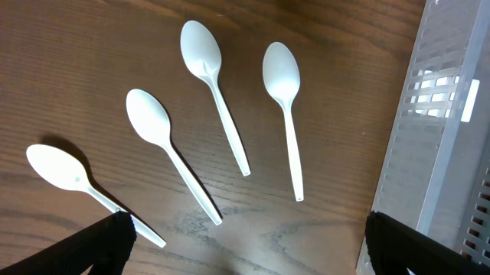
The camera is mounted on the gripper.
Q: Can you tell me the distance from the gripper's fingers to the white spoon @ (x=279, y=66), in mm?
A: About 193 mm.
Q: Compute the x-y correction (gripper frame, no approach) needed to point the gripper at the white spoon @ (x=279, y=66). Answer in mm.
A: Right 34 mm, up 27 mm.
